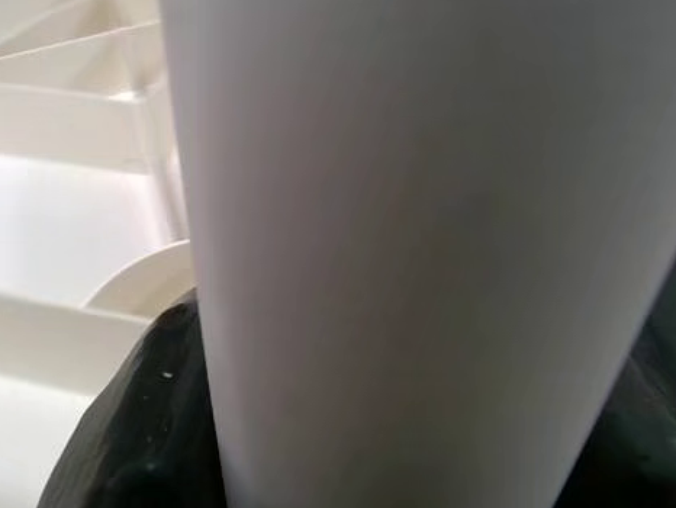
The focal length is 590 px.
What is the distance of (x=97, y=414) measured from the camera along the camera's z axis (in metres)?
0.060

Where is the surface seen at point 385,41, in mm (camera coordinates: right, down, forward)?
(3, -15, 42)

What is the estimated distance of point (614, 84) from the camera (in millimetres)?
44

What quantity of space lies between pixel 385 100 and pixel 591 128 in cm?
1.6

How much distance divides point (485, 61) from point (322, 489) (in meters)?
0.040

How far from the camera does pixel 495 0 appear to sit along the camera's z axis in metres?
0.040

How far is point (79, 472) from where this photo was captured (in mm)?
56

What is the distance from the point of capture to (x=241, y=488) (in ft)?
0.198

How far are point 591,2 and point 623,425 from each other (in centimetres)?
3.9

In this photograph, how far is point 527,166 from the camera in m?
0.046

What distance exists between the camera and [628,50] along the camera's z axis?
0.140ft

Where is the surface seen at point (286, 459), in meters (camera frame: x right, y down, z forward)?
(-0.005, 0.019, 0.056)

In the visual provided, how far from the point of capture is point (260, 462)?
57 millimetres

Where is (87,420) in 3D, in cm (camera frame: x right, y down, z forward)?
(-2.6, 1.7, 6.1)

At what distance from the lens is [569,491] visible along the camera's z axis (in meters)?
0.059
